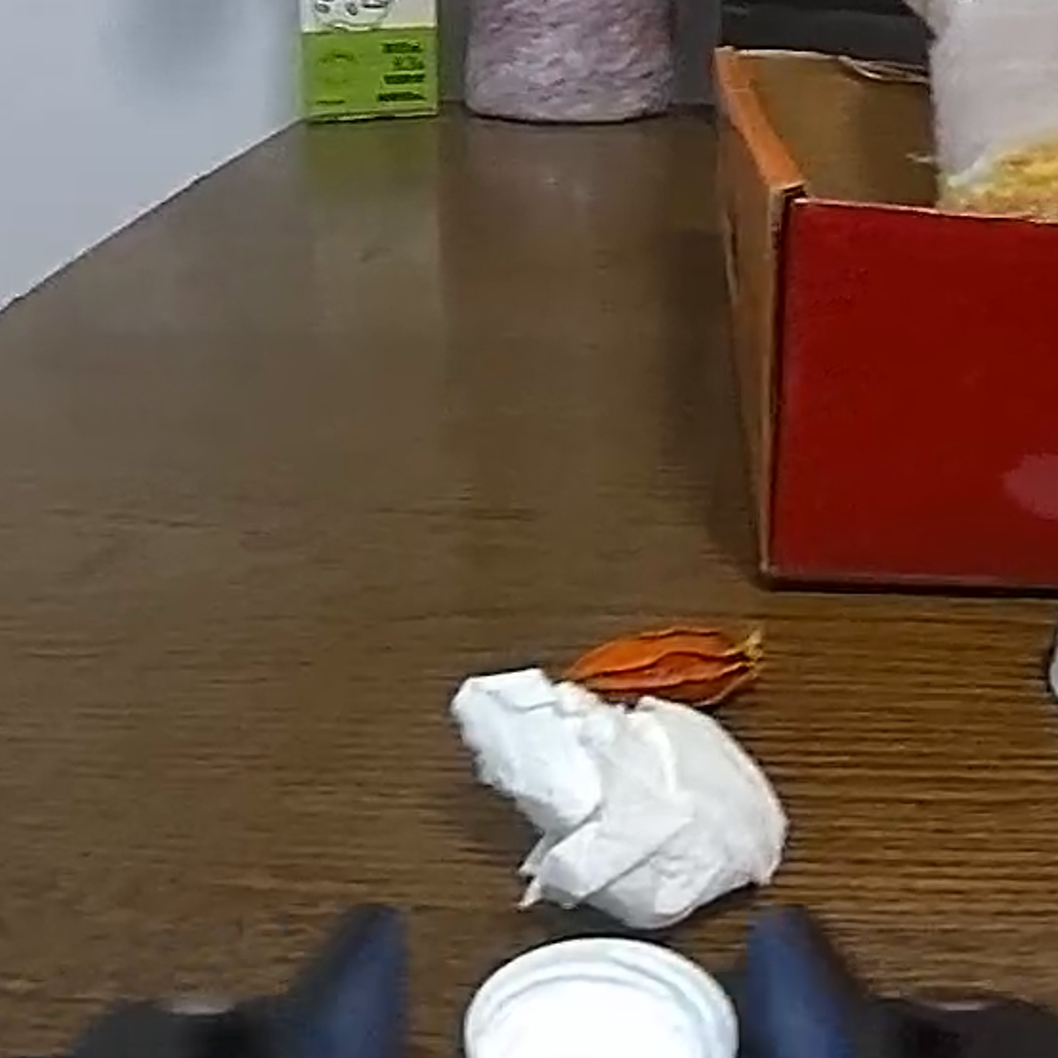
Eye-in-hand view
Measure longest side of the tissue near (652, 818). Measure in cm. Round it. 4 centimetres or so.
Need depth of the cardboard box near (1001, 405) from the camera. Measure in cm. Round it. Its depth is about 24 centimetres.
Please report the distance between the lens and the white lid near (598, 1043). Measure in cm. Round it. 15 centimetres from the camera.
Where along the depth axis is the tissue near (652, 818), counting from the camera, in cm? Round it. 17 centimetres or so.
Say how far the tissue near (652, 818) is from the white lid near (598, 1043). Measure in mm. 31 millimetres or so.
